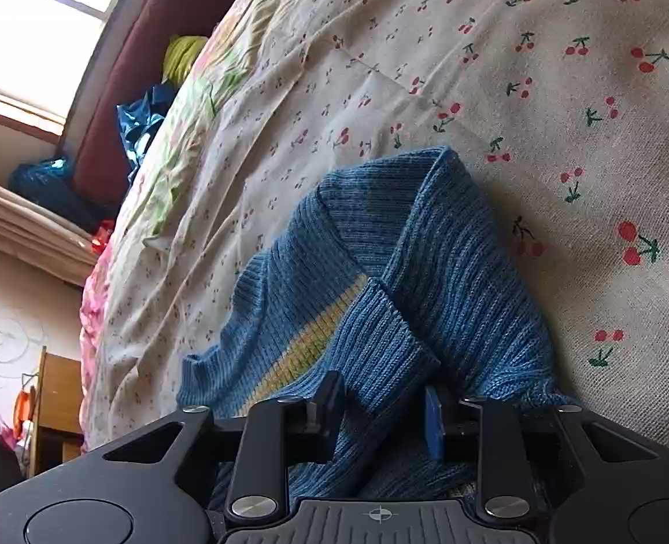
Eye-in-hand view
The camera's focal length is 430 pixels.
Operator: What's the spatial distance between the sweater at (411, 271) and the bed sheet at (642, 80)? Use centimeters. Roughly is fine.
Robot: 12 cm
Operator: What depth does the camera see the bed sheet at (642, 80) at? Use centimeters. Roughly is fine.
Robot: 11 cm
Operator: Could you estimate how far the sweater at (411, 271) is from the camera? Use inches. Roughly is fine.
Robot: 6 in
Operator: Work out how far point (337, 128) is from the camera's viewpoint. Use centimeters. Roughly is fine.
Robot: 28 cm
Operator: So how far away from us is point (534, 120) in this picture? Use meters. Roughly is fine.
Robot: 0.15 m
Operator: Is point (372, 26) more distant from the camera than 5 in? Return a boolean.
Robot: true
